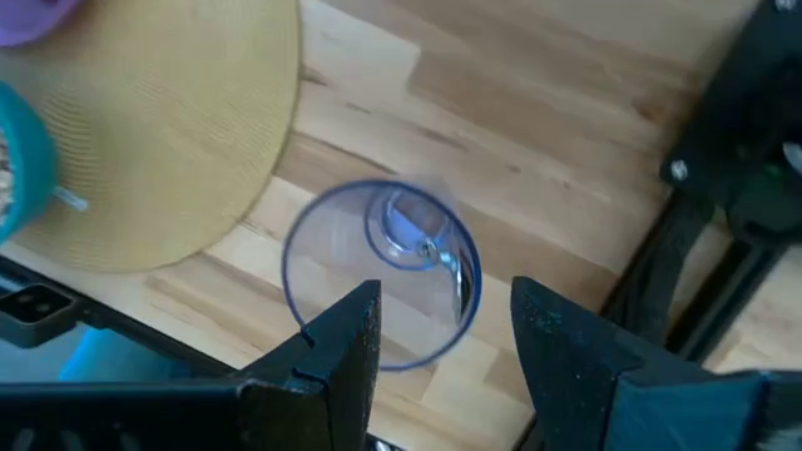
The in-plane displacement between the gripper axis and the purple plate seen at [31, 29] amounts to 29 cm left and 9 cm up.
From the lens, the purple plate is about 30 cm away.
